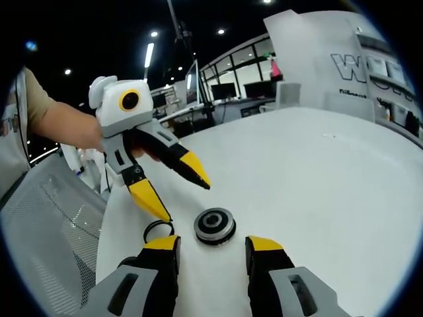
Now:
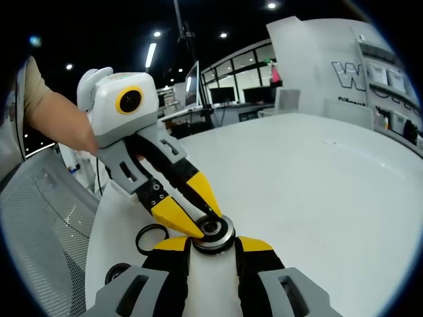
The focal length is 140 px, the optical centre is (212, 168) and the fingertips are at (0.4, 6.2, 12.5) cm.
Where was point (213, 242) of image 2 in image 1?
[215, 233]
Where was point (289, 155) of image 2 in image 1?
[290, 151]
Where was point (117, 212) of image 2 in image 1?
[125, 210]
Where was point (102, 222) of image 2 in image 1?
[110, 221]
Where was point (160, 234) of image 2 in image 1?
[166, 229]
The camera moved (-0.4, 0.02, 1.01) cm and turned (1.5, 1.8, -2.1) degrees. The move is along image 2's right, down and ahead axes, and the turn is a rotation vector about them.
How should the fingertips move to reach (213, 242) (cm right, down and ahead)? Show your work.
In image 1: (215, 233)
Lens distortion: small
Corrected for the turn = (215, 233) rotated by (-1.5, -1.8, 2.1) degrees = (208, 238)
Parallax in x = 208 - 213 = -5 px, too small to triangulate
Depth by eye ≈ 10.7 cm
Right of the camera ≈ 0.1 cm
Down from the camera ≈ 6.2 cm
From the fingertips = (right, down, depth) - fingertips = (0.1, 6.2, 10.7) - (0.4, 6.2, 12.5) = (-0.3, 0.0, -1.8) cm
Is that point where the fingertips would close? yes
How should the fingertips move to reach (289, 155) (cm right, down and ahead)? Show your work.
In image 1: (290, 151)
Lens distortion: too large to triangulate
Depth by eye ≈ 26.6 cm
Right of the camera ≈ 16.2 cm
Down from the camera ≈ -2.9 cm
From the fingertips = (right, down, depth) - fingertips = (16.2, -2.9, 26.6) - (0.4, 6.2, 12.5) = (15.8, -9.1, 14.1) cm
Is that point where the fingertips would close? no
